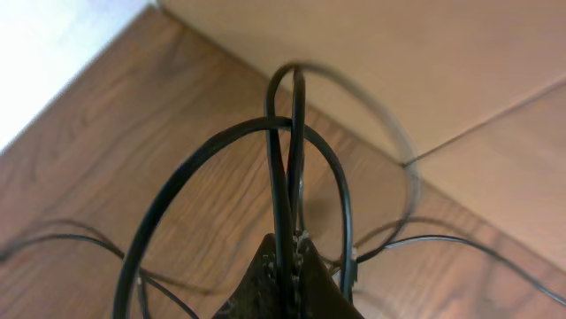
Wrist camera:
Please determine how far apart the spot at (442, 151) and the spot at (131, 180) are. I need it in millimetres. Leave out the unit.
338
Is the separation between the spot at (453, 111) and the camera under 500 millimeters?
yes
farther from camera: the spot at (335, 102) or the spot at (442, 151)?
spot at (335, 102)
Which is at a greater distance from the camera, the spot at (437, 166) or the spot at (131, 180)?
spot at (131, 180)
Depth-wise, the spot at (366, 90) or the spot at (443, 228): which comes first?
spot at (366, 90)
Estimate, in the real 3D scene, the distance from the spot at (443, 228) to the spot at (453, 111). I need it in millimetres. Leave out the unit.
163
